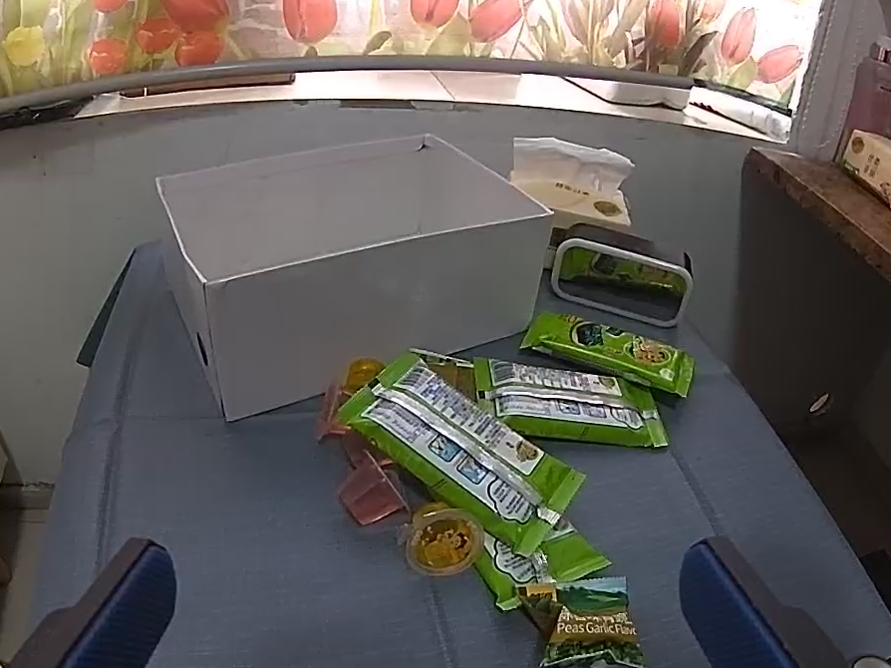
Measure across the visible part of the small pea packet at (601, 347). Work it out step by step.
Physical size ≈ 15.2 cm
Opposite edges: (529, 325), (692, 375)
Size in pixels = √((692 − 529)² + (375 − 325)²) = 170 px
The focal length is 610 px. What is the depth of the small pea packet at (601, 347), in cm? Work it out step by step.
Distance from the camera = focal length × physical size ÷ size in pixels = 610 × 15.2 ÷ 170 = 54.5 cm
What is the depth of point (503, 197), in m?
0.538
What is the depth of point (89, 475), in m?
0.383
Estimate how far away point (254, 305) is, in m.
0.392
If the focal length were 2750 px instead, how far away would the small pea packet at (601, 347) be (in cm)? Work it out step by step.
Distance from the camera = focal length × physical size ÷ size in pixels = 2750 × 15.2 ÷ 170 = 245.9 cm
